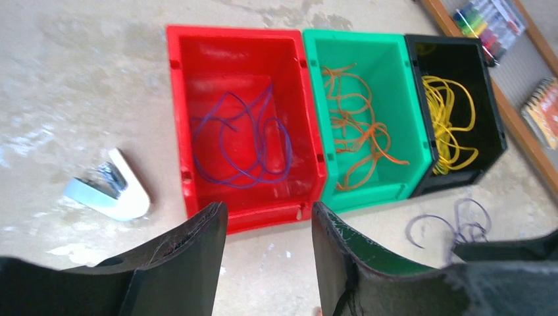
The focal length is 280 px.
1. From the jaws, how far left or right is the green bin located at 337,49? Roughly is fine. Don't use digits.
Right six centimetres
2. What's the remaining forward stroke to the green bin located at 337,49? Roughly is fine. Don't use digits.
Twenty centimetres
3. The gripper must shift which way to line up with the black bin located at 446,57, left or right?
Right
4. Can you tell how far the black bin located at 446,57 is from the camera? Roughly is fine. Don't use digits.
Thirty-six centimetres
